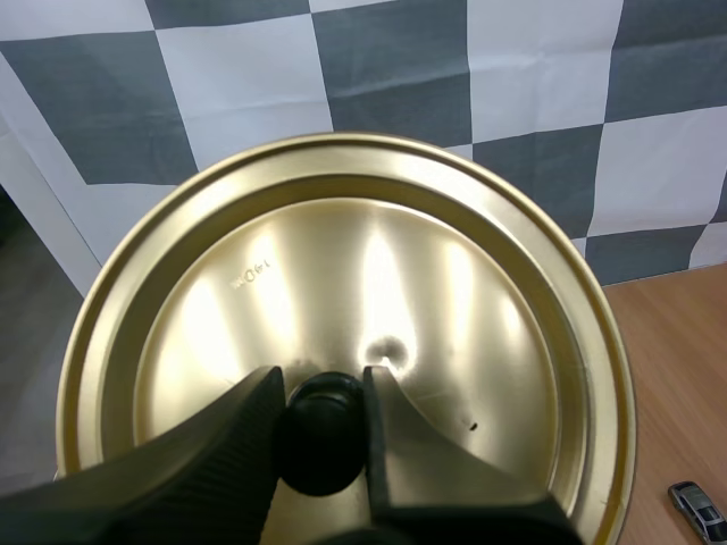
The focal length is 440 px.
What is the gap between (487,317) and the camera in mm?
150

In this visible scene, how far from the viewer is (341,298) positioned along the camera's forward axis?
0.497ft

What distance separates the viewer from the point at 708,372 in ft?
1.685

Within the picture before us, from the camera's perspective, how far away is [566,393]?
143 mm

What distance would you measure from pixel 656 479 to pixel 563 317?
404 mm

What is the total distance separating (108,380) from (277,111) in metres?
0.393

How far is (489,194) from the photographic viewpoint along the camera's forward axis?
14.8cm

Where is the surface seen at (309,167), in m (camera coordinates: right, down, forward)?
(-0.021, -0.036, 0.153)

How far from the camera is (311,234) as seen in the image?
155 millimetres

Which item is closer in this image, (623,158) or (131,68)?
(131,68)

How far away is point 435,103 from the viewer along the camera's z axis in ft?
1.602

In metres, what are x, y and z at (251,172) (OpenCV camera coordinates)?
(-0.042, -0.035, 0.154)

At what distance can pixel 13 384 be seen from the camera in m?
1.534

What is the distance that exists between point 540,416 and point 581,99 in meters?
0.462

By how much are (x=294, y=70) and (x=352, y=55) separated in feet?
0.205

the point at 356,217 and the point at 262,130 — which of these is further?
the point at 262,130

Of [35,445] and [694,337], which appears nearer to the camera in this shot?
[694,337]
